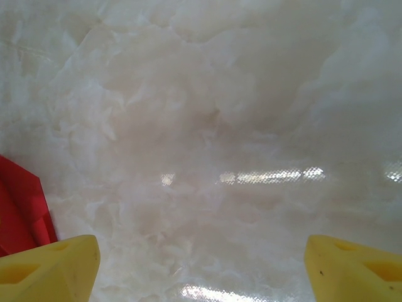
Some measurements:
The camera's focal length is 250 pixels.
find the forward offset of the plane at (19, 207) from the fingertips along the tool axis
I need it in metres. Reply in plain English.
The axial distance from the jaws to the plane at (19, 207) is 0.127 metres.
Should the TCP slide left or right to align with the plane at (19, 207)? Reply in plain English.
Relative to the gripper, the plane at (19, 207) is on the left.
